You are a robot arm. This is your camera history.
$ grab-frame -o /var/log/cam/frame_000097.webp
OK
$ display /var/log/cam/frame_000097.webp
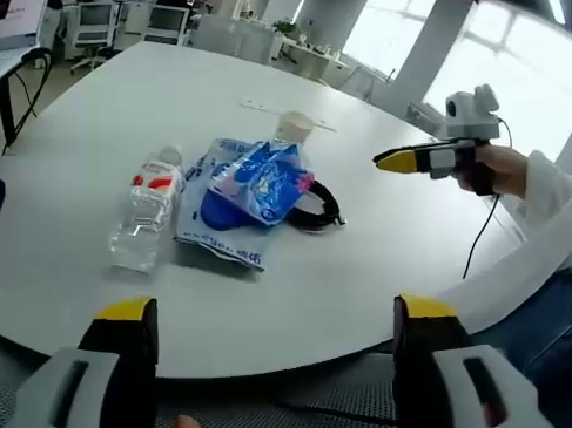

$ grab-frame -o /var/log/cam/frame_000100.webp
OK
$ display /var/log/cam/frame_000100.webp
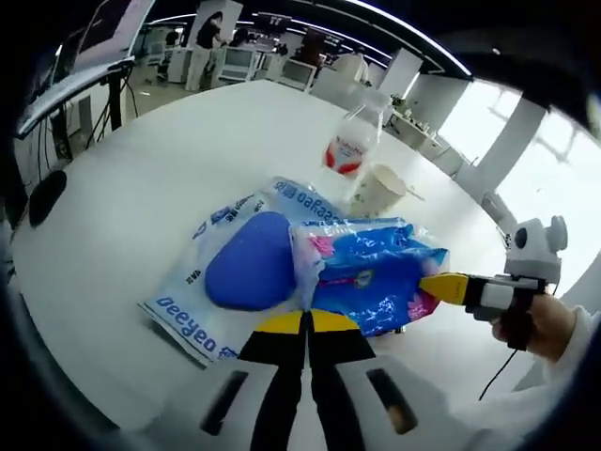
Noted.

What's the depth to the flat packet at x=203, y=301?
14.0cm.

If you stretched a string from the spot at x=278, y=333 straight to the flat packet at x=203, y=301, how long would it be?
9.4cm.

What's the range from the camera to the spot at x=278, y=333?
8.3cm.

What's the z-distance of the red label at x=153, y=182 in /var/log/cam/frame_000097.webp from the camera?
22.6cm.

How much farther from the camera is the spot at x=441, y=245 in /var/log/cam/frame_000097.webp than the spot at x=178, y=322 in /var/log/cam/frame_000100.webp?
37.5cm.

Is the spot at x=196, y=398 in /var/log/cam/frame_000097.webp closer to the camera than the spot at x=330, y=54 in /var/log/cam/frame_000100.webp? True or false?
True.

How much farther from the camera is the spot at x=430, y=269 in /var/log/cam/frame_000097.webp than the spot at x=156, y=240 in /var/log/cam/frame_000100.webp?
24.8cm.

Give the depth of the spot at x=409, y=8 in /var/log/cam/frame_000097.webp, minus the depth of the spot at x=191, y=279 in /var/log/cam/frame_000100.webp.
229.9cm.

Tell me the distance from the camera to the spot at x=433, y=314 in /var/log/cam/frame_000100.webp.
23.1cm.

